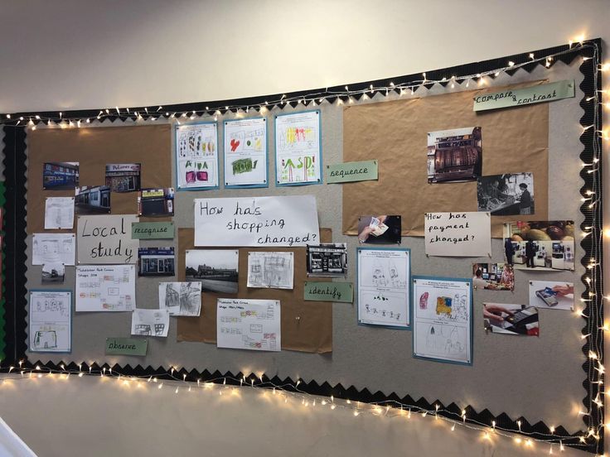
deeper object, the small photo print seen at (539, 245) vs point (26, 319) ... Point (26, 319)
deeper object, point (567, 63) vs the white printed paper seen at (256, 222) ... The white printed paper seen at (256, 222)
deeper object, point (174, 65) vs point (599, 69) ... Point (174, 65)
